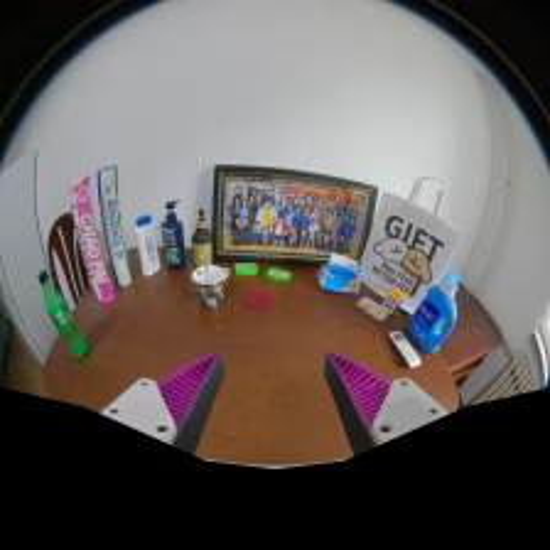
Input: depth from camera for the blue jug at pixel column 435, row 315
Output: Looks like 47.8 cm.
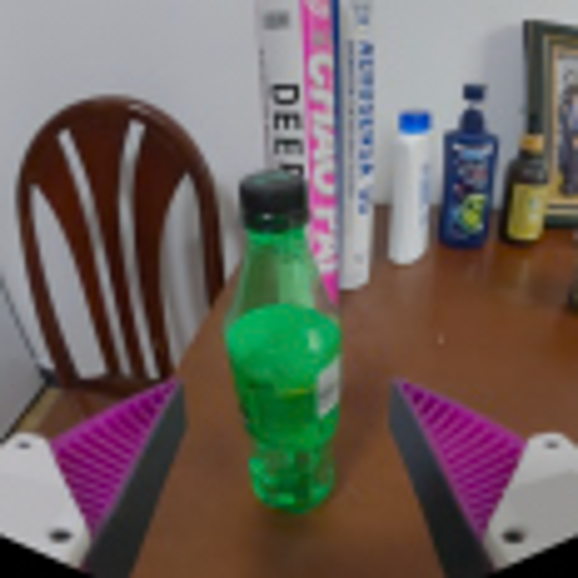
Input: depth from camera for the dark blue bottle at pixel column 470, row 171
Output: Looks like 55.5 cm.
